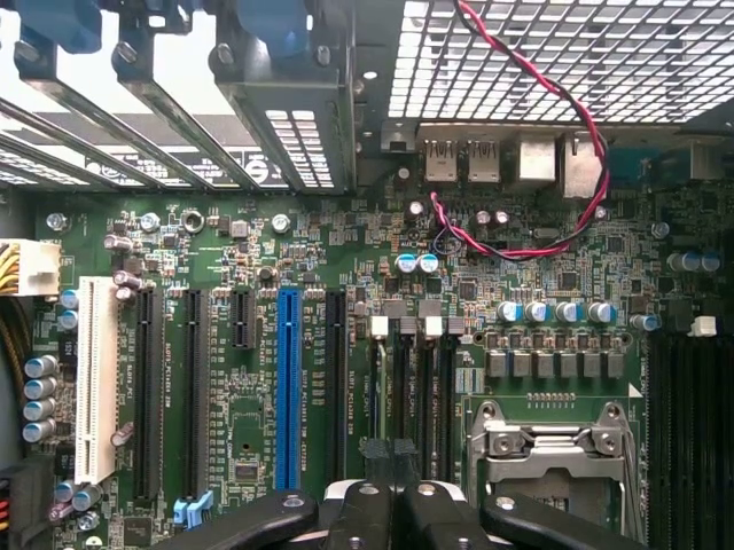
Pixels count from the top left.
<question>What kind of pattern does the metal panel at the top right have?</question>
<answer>It has a grid of small openings with light showing through.</answer>
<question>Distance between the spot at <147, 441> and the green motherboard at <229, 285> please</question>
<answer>7.5 cm or so.</answer>
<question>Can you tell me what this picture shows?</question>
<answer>It shows the inside of a computer case with a green circuit board, several expansion slots, a metal-framed socket and black gripper fingers at the bottom edge.</answer>
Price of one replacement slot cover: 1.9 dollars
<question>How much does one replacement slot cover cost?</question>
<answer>One replacement slot cover costs 1.9 dollars.</answer>
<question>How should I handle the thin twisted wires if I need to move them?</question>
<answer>Gently, without tugging on them.</answer>
